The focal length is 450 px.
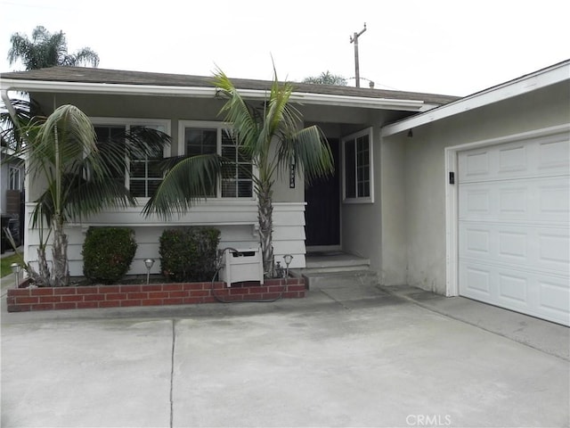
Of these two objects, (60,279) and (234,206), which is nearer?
(60,279)

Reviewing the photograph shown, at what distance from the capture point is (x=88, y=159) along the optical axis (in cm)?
602

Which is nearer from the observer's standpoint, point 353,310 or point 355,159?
point 353,310

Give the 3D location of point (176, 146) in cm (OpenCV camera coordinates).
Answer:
(-173, -108, 723)

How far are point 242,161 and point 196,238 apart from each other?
1.66 meters

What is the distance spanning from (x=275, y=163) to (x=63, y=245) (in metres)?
3.42

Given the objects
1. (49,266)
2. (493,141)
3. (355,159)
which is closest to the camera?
(493,141)

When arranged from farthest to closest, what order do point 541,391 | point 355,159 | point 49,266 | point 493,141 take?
point 355,159 → point 49,266 → point 493,141 → point 541,391

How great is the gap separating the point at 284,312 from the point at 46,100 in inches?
188

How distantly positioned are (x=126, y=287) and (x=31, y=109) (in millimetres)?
2940

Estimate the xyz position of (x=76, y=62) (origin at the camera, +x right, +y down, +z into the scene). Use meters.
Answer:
(-9.03, -6.52, 19.52)

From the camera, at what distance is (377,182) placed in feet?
25.4

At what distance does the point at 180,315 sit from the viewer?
575cm

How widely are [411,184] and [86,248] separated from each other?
16.9 feet

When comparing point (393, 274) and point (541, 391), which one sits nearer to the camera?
point (541, 391)

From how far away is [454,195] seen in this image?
21.9ft

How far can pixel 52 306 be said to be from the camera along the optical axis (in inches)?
232

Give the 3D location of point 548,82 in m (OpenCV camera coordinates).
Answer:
(2.65, -1.32, 4.54)

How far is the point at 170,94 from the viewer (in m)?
6.19

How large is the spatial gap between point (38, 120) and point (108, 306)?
2.71m

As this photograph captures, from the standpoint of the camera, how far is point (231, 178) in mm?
7254

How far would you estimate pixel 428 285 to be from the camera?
718 cm

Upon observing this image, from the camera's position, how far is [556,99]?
4.96m
